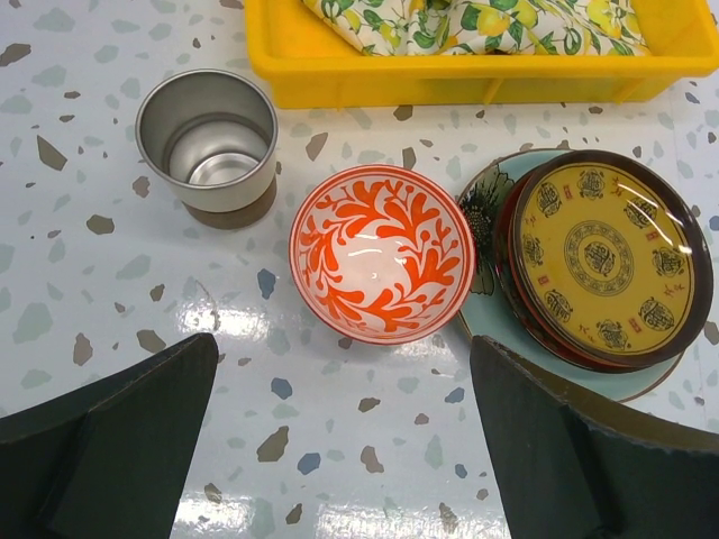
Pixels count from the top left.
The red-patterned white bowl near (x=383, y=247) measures 4.4 inches across.
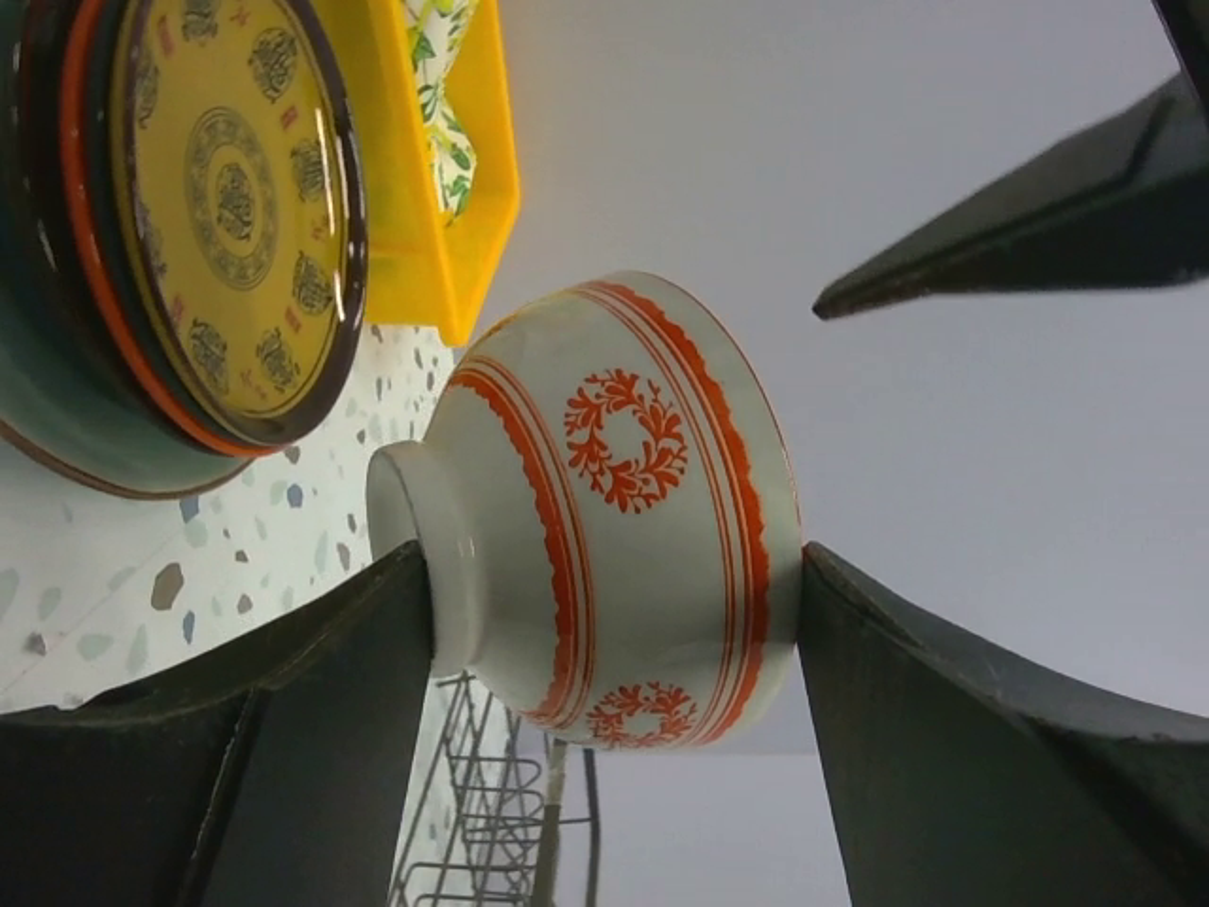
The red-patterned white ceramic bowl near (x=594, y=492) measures 2.8 inches across.
